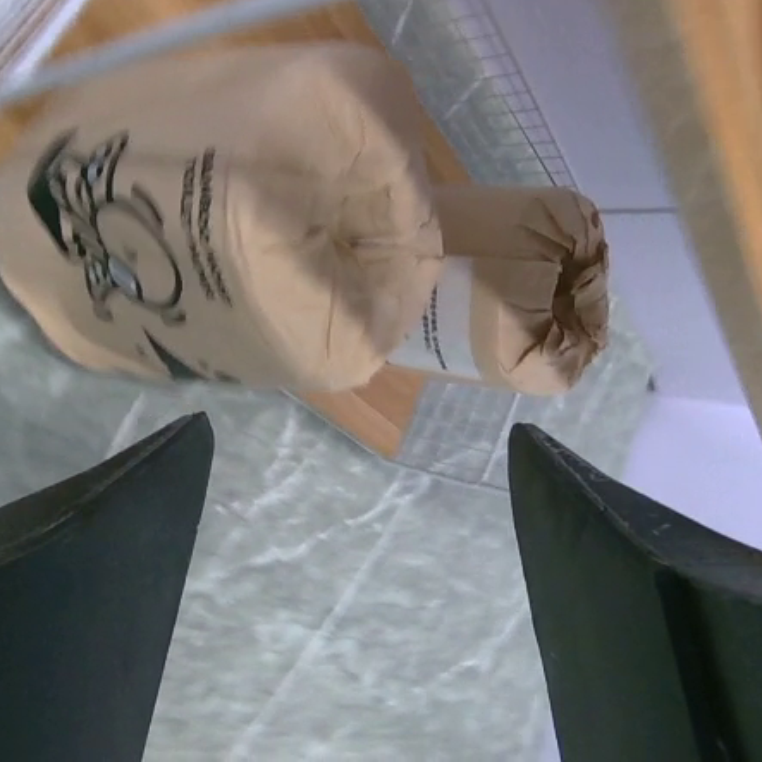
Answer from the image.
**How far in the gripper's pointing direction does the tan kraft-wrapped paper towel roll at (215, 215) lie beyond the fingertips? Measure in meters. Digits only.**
0.048

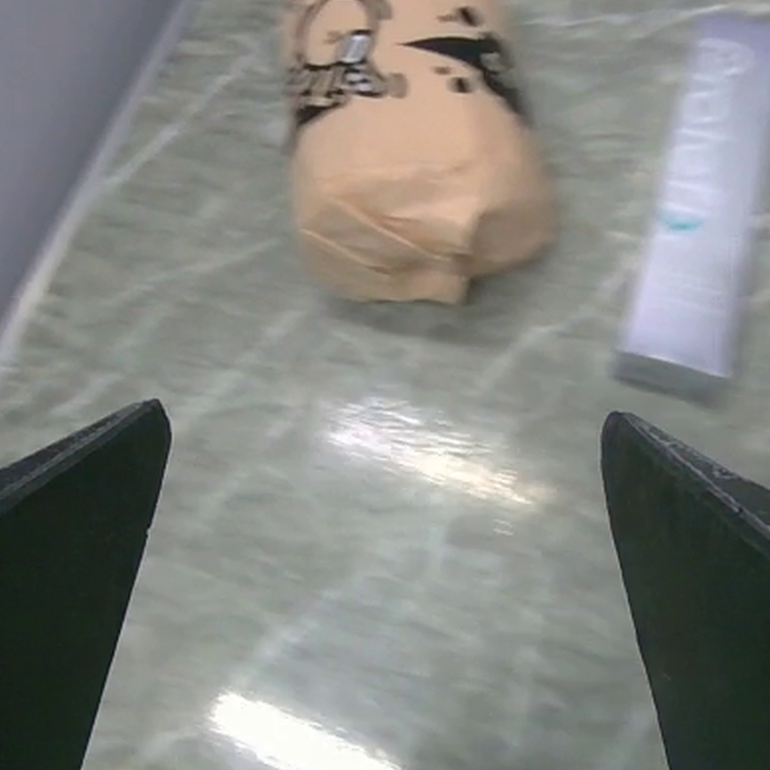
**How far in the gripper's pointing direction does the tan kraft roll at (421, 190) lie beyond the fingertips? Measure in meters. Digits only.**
0.128

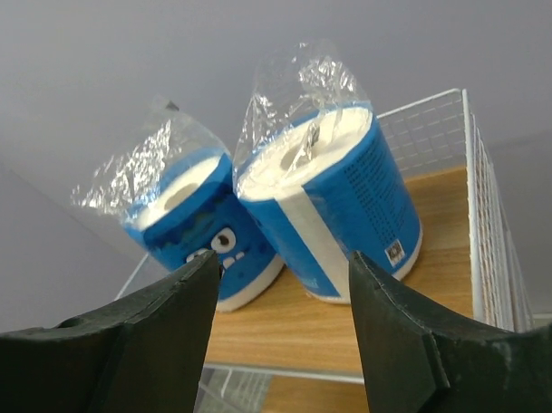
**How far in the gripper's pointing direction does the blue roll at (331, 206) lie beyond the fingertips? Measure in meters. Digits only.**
0.058

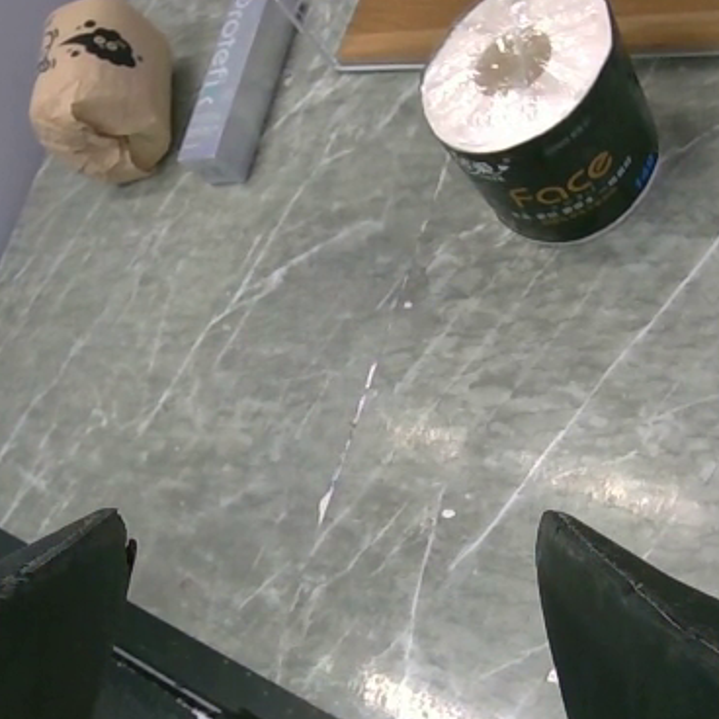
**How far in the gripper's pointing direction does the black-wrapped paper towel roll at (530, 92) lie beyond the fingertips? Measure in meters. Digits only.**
0.281

